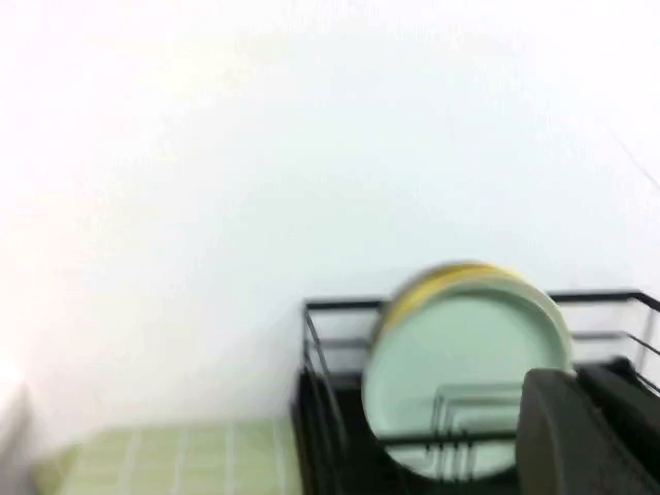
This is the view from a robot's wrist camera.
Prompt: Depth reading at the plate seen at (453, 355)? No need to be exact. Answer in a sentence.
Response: The depth is 0.61 m.

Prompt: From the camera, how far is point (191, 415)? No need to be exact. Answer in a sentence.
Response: Its depth is about 0.72 m.

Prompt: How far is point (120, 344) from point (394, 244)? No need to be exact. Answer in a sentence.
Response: My estimate is 0.32 m.

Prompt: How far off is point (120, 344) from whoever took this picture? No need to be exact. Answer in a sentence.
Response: It's roughly 0.69 m from the lens.

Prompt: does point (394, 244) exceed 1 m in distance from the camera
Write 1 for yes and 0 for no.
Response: 0

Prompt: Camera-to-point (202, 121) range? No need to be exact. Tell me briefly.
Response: About 0.62 m.

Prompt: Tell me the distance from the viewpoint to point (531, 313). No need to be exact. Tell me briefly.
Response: Roughly 0.61 m from the viewpoint.

